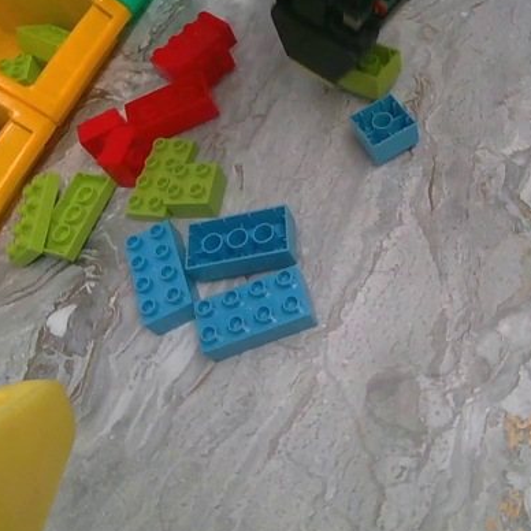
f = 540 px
Would someone who claims the red lego at 95,127 lies right of the image centre be mistaken?
yes

Does the left half of the photo contain less or more of the wide lime green brick at 85,199 than the right half?
more

Which half of the photo would a careless crop have to discard to lose the red lego at 95,127, right or left?
left

